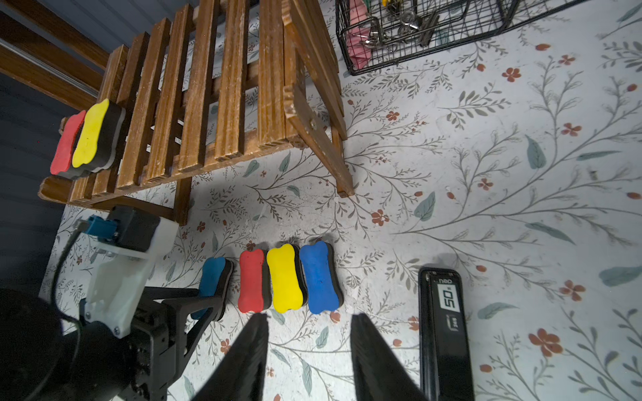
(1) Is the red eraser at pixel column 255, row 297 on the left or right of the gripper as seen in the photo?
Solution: left
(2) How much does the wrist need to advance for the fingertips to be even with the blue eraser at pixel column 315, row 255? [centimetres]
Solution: 14.3 cm
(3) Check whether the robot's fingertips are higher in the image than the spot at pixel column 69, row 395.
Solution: yes
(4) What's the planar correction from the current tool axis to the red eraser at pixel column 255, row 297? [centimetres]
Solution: left by 7.0 cm and down by 14.0 cm
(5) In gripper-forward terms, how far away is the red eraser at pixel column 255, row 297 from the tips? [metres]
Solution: 0.134 m
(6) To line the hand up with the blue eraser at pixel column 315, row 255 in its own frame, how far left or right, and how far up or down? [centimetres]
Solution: right by 0.3 cm and down by 8.6 cm
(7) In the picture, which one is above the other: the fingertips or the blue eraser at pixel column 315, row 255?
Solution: the blue eraser at pixel column 315, row 255
